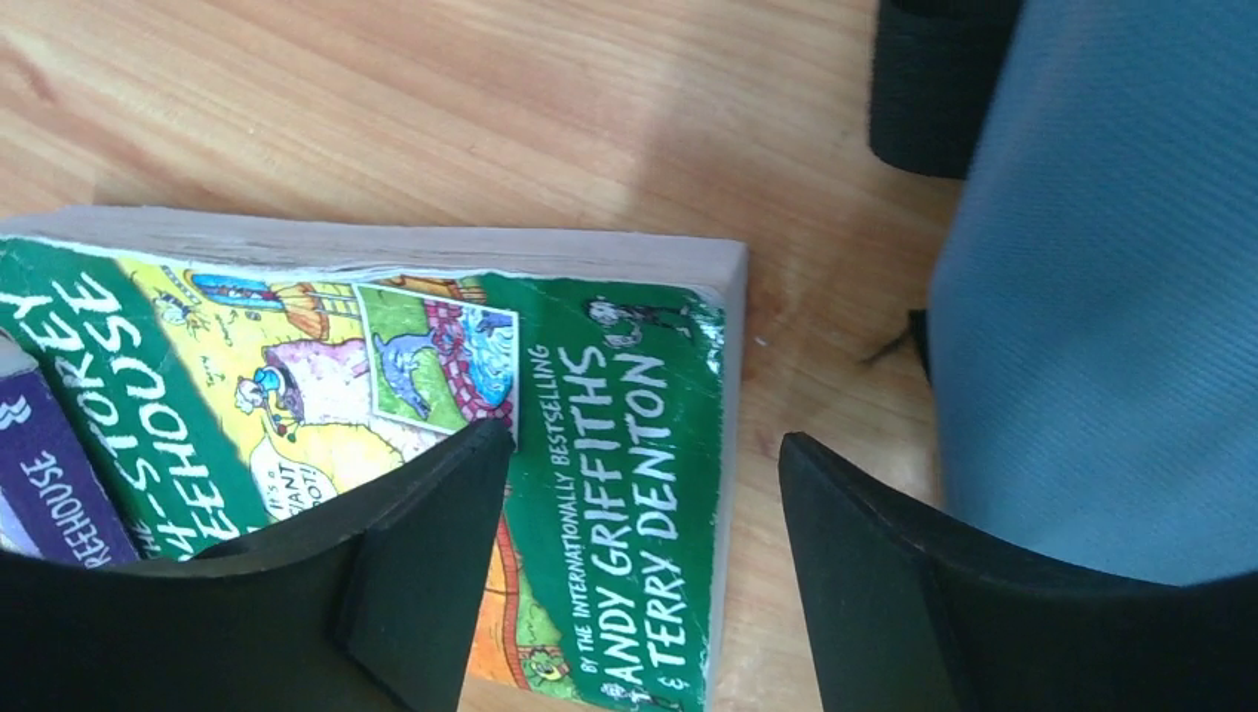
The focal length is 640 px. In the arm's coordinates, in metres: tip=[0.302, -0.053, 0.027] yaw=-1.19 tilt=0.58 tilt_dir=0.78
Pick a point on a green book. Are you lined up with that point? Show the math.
Green book: at (269, 352)
Where the gripper would land: (637, 442)
Offset right in the picture ~ -0.091 m
Offset up in the picture ~ 0.016 m
Picture right, in the arm's axes = (cos(yaw), sin(yaw)) = (cos(-1.19), sin(-1.19)) = (0.372, -0.928)
Picture up, in the arm's axes = (-sin(yaw), cos(yaw)) = (0.928, 0.372)
Move = offset right * picture right + offset up * picture up = -0.091 * (0.372, -0.928) + 0.016 * (0.928, 0.372) = (-0.019, 0.090) m
Goal = tip + move = (0.302, -0.053) + (-0.019, 0.090) = (0.283, 0.037) m
Length of the move = sqrt((-0.019)**2 + 0.090**2) = 0.092 m
Lined up (within 0.02 m)? 0.092 >= 0.02, so no
